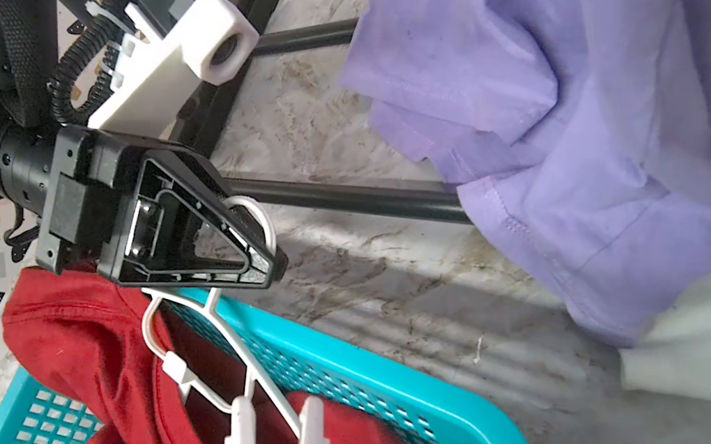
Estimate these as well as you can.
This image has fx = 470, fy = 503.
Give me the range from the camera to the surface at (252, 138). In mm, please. ~487 mm
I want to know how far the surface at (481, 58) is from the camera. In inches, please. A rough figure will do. ~14 in
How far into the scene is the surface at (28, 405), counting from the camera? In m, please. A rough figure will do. ~0.31 m
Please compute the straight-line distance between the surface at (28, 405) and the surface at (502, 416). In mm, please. ~341 mm
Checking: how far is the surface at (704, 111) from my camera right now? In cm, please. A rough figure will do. ~19 cm
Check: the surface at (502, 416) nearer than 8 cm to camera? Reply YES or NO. NO
